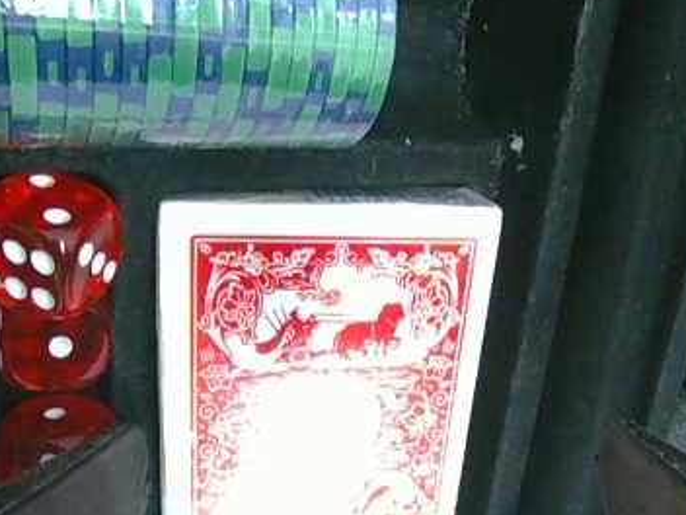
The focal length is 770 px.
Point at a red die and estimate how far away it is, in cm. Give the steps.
Position in the image: (47, 231)
Opposite edges: (44, 172), (44, 315)
Size in the image = 315 - 172 = 143 px
Physical size ~ 2.2 cm
Distance = focal length * physical size / size in the image = 770 * 2.2 / 143 = 11.8 cm
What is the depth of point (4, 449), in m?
0.135
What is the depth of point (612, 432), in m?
0.139
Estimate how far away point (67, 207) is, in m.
0.119
